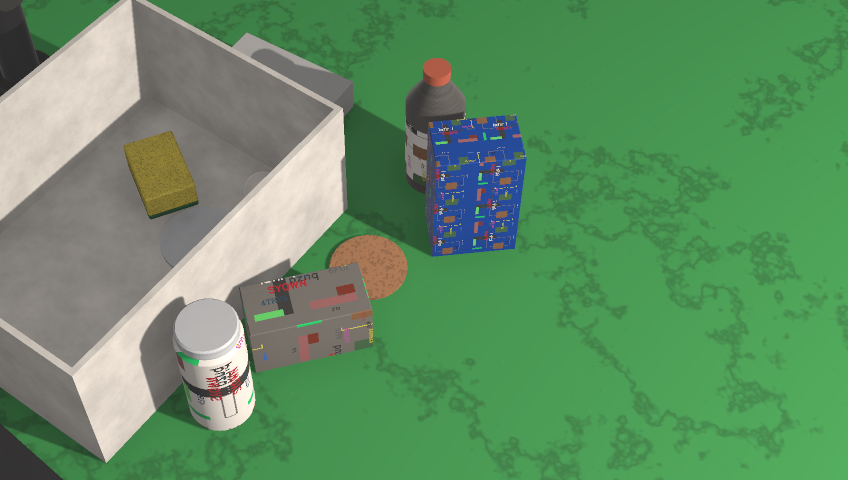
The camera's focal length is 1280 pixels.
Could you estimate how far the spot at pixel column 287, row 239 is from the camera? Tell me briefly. Roughly 4.5 feet.
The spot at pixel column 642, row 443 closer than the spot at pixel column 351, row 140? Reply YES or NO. YES
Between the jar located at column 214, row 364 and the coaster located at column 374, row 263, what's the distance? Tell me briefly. ~0.9 feet
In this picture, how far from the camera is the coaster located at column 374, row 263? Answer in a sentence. Its depth is about 4.7 feet.
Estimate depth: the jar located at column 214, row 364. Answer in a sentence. The jar located at column 214, row 364 sits about 3.9 feet away.
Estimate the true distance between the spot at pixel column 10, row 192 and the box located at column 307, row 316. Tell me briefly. Close to 1.3 feet.
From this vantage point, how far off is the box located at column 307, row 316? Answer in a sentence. The camera is 4.3 feet from the box located at column 307, row 316.
